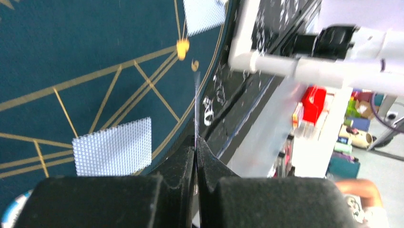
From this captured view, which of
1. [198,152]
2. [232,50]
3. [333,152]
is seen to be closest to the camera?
[198,152]

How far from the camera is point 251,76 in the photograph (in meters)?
0.464

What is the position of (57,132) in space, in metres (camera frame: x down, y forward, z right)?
(0.013, 0.167, -0.116)

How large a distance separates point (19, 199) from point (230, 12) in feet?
1.101

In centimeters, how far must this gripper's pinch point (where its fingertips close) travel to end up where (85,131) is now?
10.6

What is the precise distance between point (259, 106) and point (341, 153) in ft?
8.742

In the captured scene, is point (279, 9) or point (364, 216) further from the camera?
point (364, 216)

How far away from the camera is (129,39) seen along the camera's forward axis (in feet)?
0.641

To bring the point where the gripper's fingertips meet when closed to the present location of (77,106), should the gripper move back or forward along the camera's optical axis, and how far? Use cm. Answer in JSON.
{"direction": "forward", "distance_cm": 2.5}

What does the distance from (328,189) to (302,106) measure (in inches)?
40.87

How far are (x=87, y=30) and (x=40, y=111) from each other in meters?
0.073

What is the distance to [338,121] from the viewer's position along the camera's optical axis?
8.751 ft

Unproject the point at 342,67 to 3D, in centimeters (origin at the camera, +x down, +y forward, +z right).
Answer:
(-6.0, 25.5, 18.0)

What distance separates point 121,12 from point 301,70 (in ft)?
0.754

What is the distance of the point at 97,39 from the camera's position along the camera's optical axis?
0.173 m

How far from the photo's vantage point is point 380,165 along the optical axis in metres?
2.487

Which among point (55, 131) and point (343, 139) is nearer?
point (55, 131)

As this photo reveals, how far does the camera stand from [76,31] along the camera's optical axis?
15.8 cm

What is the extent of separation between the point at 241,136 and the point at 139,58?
34.6 cm

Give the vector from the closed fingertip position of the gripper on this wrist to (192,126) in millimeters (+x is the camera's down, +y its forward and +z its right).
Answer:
(-1, 168, -6)

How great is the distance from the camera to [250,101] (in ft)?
1.614

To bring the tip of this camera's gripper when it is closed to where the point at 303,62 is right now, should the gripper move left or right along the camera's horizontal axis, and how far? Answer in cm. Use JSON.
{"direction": "right", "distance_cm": 14.5}

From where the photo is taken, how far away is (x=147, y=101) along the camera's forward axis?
9.22 inches

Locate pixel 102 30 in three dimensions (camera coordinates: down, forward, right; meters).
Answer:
(-0.073, 0.174, -0.081)

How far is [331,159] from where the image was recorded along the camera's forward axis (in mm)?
2485

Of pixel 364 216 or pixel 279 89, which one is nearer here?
pixel 279 89

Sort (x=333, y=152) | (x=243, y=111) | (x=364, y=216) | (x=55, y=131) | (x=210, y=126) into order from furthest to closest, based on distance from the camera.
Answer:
(x=333, y=152) > (x=364, y=216) > (x=243, y=111) > (x=210, y=126) > (x=55, y=131)
